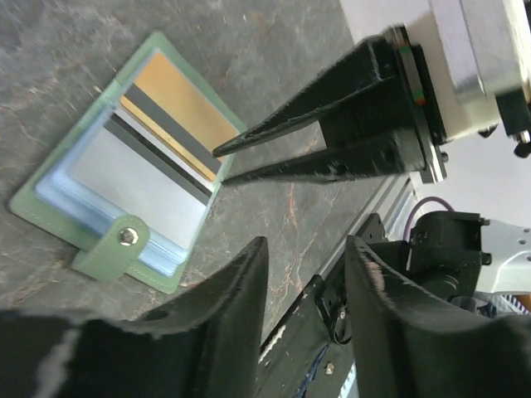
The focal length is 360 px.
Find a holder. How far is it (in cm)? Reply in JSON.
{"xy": [39, 211], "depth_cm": 18.3}
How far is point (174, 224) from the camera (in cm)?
23.8
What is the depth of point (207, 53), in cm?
30.7
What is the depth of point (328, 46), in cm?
50.7
